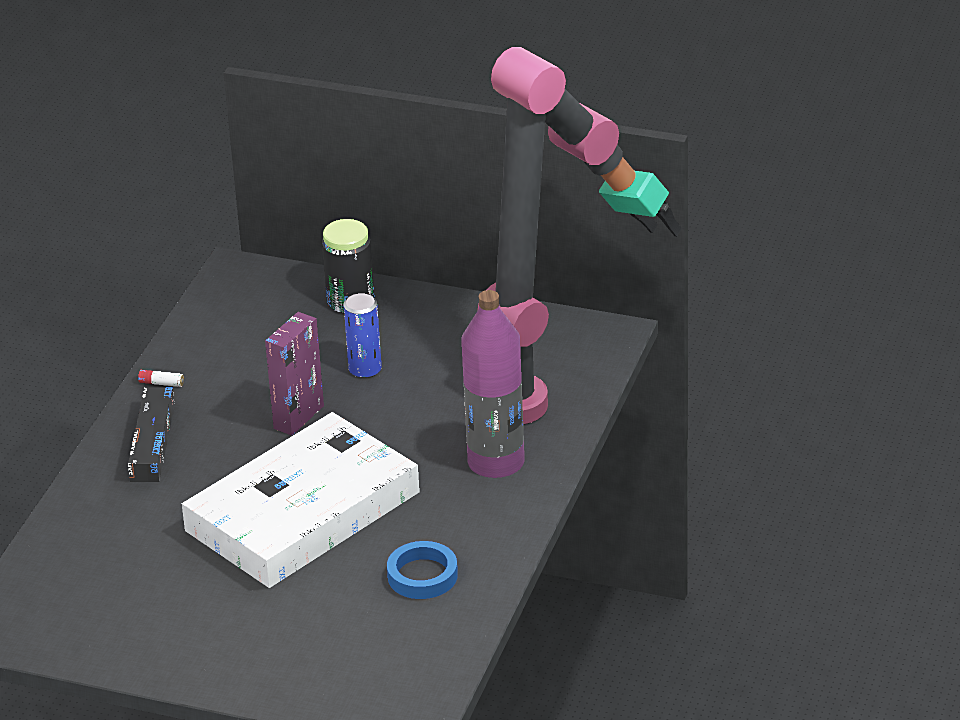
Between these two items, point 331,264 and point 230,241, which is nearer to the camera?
point 331,264

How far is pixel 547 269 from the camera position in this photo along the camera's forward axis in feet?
17.828

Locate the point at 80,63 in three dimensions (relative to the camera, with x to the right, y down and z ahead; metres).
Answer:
(-0.904, -0.671, 7.323)

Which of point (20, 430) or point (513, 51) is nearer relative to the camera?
point (513, 51)

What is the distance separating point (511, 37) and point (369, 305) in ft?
7.706

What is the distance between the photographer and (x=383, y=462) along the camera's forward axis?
490.5 centimetres

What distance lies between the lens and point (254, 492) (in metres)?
4.859

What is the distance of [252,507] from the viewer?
4831 mm

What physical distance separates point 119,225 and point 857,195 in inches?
60.96

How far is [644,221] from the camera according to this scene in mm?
5156

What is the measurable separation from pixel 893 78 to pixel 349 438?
2.561 m

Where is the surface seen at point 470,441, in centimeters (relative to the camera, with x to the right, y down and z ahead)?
(-1.4, 12.4, 493.6)

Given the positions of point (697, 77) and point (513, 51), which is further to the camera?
point (697, 77)

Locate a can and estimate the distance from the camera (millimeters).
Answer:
(362, 335), 5113 millimeters

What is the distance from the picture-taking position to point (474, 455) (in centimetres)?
494.4

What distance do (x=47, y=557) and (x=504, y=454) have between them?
706 mm

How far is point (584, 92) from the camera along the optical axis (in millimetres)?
7143

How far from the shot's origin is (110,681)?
4.616 meters
